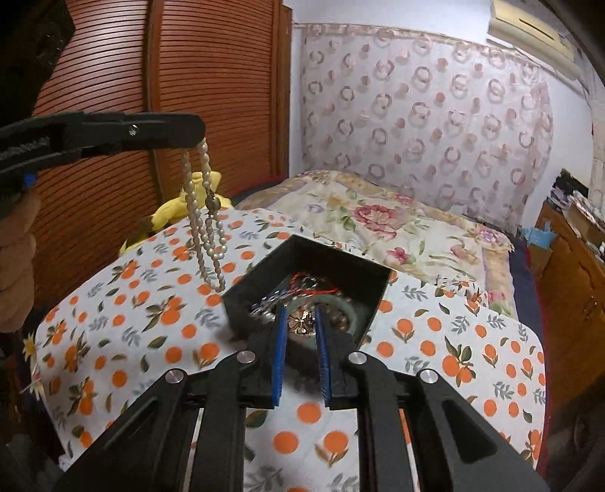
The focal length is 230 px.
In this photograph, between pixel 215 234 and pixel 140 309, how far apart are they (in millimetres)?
192

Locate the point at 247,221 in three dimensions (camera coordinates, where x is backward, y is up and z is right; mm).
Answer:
(-428, 65, -102)

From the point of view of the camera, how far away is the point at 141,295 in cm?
26.7

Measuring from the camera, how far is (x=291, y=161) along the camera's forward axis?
2.227m

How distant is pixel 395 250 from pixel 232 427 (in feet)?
2.911

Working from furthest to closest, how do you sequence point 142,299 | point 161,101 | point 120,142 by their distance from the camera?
point 161,101 > point 142,299 > point 120,142

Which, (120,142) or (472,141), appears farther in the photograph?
(472,141)

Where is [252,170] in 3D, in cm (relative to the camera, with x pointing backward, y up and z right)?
(-117.4, 45.5, -26.3)

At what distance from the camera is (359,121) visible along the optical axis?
5.750ft

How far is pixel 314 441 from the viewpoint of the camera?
5.87 inches

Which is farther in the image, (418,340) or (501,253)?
(501,253)

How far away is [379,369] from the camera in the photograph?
0.231ft

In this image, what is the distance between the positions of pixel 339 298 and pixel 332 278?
44 millimetres

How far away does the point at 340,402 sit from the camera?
2.55 inches

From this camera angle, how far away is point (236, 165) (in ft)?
3.492

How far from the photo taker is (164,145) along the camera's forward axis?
89 mm

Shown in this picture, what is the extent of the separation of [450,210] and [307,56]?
1934 millimetres

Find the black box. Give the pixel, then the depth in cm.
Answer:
(363, 282), 25.9 cm

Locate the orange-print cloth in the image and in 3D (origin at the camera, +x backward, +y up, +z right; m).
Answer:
[125,333], at (-0.215, -0.096, -0.218)
